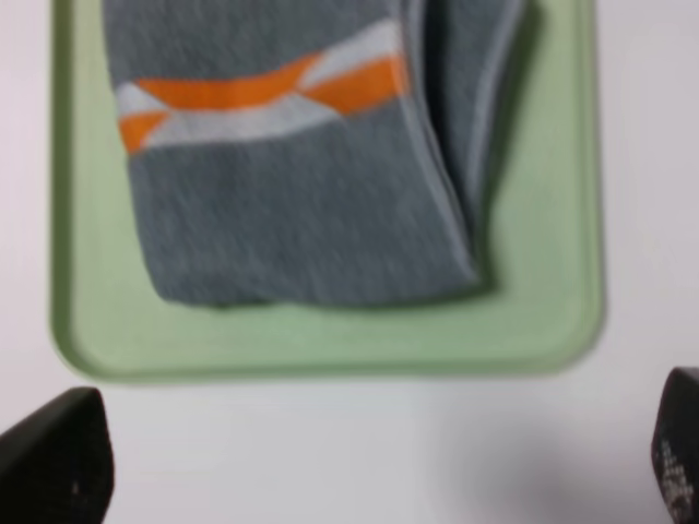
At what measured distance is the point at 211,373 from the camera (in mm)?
346

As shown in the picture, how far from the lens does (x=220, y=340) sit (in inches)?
13.60

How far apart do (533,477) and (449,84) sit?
193 mm

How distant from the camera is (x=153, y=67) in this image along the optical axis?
33.2 cm

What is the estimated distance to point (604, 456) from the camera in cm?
31.8

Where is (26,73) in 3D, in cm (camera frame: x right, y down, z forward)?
(-18.1, -10.4, 37.4)

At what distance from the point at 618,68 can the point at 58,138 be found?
0.295 metres

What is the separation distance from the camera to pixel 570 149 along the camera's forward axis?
32.6 centimetres

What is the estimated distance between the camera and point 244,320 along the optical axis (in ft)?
1.129

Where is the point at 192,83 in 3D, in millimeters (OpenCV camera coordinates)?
(-79, -87, 330)

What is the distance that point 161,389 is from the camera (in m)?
0.350

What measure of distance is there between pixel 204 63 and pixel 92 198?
0.098 meters

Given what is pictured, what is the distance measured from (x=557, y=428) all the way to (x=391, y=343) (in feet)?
0.292

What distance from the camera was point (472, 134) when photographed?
1.037ft

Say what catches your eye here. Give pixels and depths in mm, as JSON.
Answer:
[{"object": "tray", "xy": [327, 337], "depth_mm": 338}, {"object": "towel", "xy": [295, 219], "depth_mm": 315}]
